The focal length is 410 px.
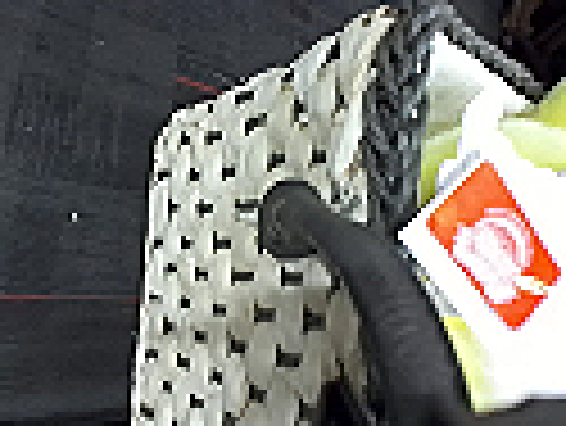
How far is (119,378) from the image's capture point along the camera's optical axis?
2.294 feet

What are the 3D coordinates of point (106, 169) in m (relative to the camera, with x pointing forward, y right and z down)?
(0.730, -0.313, -0.076)

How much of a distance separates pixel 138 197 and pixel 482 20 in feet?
5.156

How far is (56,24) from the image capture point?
710mm

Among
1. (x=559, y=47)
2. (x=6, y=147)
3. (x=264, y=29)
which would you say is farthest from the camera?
(x=559, y=47)

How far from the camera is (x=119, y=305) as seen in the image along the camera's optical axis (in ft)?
2.350

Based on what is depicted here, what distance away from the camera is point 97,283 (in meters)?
0.698

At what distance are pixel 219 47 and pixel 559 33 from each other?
1563mm

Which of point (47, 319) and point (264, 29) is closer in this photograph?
point (47, 319)

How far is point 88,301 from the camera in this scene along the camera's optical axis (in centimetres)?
68.5

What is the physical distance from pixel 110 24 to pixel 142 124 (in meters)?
0.190

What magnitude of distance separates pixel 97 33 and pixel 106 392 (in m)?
0.632

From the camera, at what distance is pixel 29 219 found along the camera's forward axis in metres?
0.648

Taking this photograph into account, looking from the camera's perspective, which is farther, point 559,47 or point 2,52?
point 559,47

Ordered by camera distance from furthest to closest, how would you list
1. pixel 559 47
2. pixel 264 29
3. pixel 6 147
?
pixel 559 47 → pixel 264 29 → pixel 6 147

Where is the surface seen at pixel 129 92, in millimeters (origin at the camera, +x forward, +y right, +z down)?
(773, -288, -225)

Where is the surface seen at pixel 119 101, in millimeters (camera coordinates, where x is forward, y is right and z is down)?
(759, -299, -204)

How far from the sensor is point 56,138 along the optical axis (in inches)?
27.03

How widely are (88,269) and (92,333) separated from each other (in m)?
0.107

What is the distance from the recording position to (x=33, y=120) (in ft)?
2.195

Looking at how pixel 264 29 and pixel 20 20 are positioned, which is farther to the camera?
pixel 264 29

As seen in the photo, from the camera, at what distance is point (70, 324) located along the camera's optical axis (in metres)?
0.664

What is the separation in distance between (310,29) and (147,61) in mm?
488
